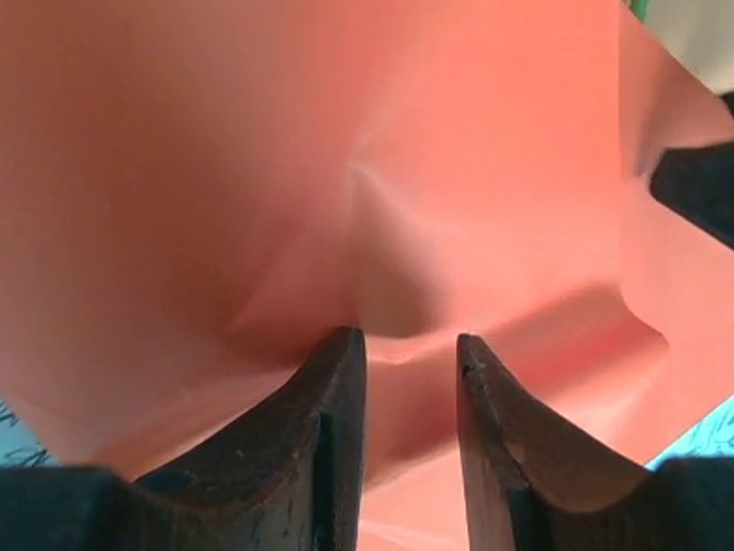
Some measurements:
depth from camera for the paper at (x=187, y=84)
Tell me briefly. The paper at (x=187, y=84) is at a depth of 11.3 cm.
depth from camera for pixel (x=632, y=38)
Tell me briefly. Pixel (x=632, y=38) is at a depth of 16.9 cm.
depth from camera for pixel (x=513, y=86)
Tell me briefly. Pixel (x=513, y=86) is at a depth of 14.9 cm.
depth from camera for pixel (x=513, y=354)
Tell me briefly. Pixel (x=513, y=354) is at a depth of 17.4 cm.
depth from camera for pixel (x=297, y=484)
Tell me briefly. Pixel (x=297, y=484) is at a depth of 7.7 cm.
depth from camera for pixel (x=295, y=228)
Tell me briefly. Pixel (x=295, y=228) is at a depth of 13.3 cm.
